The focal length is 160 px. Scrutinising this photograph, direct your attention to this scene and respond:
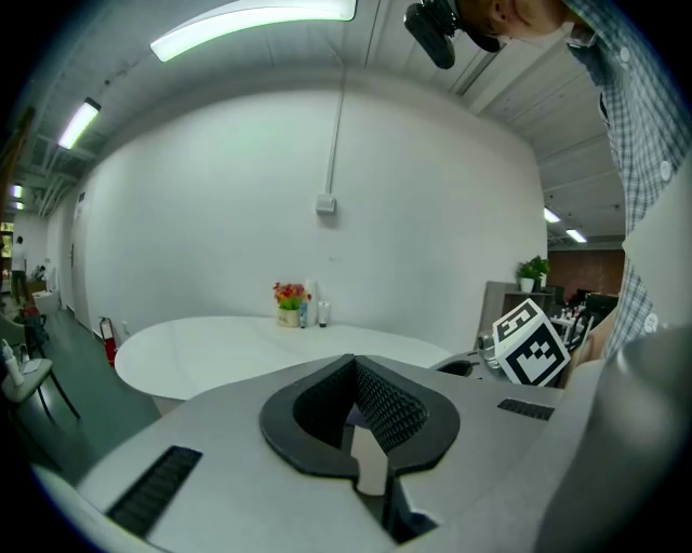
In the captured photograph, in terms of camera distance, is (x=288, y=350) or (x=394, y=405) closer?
(x=394, y=405)

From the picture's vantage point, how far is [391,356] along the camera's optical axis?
51.8 centimetres

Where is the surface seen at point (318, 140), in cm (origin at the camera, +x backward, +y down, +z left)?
(-72.3, -73.3, 16.9)

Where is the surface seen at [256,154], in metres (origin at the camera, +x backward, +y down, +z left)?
(-0.700, -0.668, 0.509)

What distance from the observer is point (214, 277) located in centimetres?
73.0

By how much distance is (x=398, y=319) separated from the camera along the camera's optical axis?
83.0cm

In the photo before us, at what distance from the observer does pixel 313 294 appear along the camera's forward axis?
713 mm

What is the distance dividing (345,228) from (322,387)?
2.486 feet

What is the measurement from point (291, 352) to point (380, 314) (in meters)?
0.481

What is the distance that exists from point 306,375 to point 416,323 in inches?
34.61

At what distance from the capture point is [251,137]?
2.248ft

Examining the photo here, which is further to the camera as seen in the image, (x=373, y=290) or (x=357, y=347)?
(x=373, y=290)

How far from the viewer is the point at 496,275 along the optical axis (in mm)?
876

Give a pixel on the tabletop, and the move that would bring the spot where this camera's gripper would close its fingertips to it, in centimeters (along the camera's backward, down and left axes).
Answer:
[237,347], offset (-34.4, 18.1, 38.0)

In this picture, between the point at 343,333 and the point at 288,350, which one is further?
the point at 343,333

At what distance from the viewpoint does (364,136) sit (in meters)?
0.742

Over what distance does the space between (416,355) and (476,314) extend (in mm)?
668

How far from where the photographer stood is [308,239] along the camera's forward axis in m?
0.763
